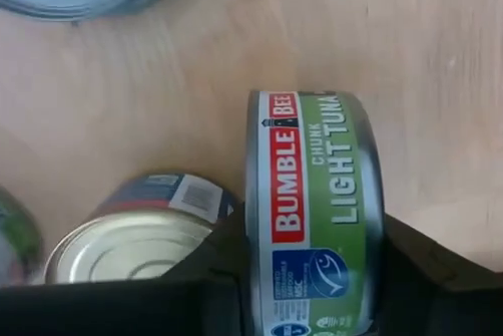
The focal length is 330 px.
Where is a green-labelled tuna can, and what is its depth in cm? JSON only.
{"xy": [311, 215], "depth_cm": 7.4}
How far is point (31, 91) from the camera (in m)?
0.138
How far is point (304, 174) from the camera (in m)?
0.078
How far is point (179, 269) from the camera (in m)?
0.062
